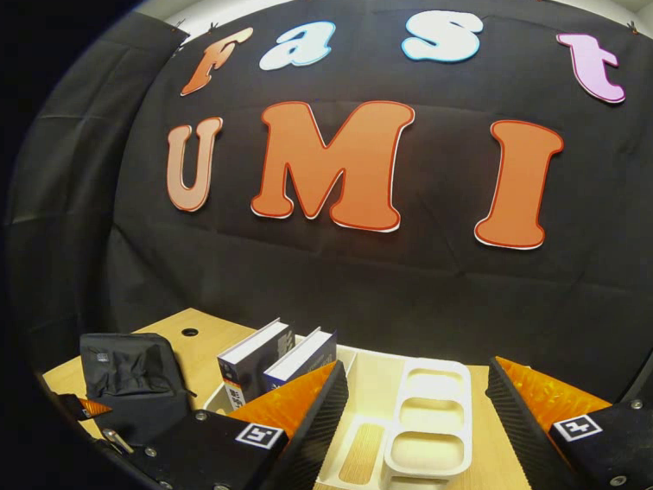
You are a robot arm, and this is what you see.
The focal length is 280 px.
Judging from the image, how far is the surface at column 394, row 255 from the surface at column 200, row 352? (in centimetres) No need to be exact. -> ~57 cm
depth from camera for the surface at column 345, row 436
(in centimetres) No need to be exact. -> ~36 cm
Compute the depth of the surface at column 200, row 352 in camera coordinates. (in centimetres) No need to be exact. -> ~63 cm
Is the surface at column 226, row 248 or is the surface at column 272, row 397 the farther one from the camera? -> the surface at column 226, row 248
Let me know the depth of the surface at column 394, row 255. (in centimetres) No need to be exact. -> ~54 cm
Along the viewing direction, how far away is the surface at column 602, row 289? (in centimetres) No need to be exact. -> ~37 cm
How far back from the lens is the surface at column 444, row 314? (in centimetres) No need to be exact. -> ~54 cm
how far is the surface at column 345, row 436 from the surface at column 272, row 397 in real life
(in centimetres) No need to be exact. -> ~38 cm
